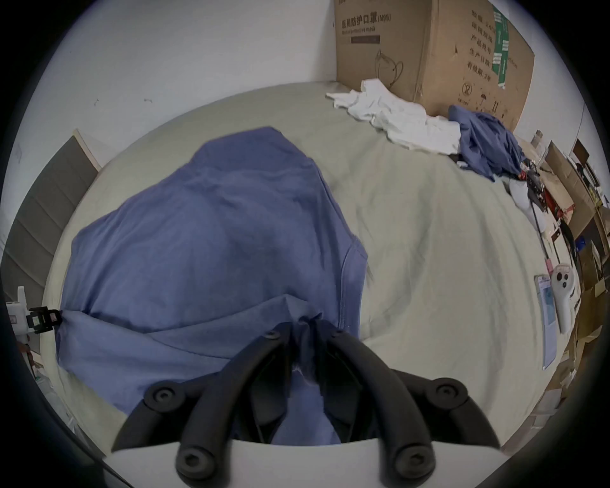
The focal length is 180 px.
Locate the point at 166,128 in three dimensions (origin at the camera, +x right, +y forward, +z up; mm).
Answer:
(-569, 491, 476)

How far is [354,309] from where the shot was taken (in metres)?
0.127

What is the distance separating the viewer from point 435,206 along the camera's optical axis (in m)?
0.183

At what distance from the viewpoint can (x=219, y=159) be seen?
0.698 ft

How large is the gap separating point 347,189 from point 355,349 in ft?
0.570

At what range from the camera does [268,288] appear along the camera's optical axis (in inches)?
5.63

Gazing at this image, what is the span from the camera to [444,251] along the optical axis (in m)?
0.153

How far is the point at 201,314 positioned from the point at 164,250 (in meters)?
0.098

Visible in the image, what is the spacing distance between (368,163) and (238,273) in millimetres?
214

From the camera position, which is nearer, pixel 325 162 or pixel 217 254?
pixel 217 254

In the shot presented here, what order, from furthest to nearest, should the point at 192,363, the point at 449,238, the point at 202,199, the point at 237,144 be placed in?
1. the point at 237,144
2. the point at 202,199
3. the point at 449,238
4. the point at 192,363

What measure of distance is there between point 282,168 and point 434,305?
0.721ft

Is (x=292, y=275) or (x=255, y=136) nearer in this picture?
(x=292, y=275)

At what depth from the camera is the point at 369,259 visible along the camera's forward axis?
15.6 centimetres

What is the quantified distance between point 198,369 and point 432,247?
0.805ft

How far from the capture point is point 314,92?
455mm

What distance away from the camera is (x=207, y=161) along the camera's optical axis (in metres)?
0.213

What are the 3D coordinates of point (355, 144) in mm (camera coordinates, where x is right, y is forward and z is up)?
(81, 254, 161)

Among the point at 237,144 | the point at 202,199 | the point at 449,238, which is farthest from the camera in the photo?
the point at 237,144

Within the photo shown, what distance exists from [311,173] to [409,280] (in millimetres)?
154

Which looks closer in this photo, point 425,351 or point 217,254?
point 425,351

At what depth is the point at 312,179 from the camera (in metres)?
0.194

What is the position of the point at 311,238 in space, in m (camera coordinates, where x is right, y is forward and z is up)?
(0.005, 0.162, 0.006)
